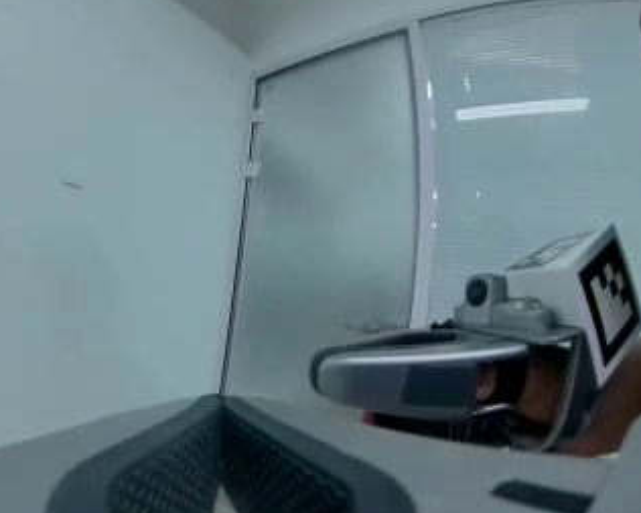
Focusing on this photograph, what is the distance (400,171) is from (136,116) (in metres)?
1.207

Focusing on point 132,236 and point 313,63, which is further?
point 313,63

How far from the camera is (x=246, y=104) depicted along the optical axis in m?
1.748

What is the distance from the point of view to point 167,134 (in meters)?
1.276

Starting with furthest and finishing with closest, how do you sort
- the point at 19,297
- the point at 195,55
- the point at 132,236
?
the point at 195,55 > the point at 132,236 > the point at 19,297

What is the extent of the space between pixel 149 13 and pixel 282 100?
878 mm

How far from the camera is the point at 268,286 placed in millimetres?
1622

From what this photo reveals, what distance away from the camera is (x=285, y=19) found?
1.710 meters

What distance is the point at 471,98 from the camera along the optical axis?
1.244m

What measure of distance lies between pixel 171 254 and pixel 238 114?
95.7 cm

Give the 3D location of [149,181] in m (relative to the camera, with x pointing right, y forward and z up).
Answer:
(-0.759, 1.209, 0.349)

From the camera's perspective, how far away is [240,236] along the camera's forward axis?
1733 millimetres

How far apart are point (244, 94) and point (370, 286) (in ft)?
4.472

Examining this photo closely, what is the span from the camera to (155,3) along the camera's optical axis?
112.0 cm

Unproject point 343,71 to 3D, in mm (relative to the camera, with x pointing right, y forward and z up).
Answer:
(169, 1514, 960)

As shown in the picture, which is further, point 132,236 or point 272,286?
point 272,286

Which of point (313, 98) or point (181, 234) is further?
point (313, 98)

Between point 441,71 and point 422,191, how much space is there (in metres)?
0.566

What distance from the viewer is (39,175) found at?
778 mm

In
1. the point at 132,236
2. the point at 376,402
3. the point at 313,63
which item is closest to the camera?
the point at 376,402

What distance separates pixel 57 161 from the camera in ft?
2.739

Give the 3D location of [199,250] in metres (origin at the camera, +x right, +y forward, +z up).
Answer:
(-0.619, 1.504, 0.030)

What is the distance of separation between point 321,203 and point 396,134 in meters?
0.474
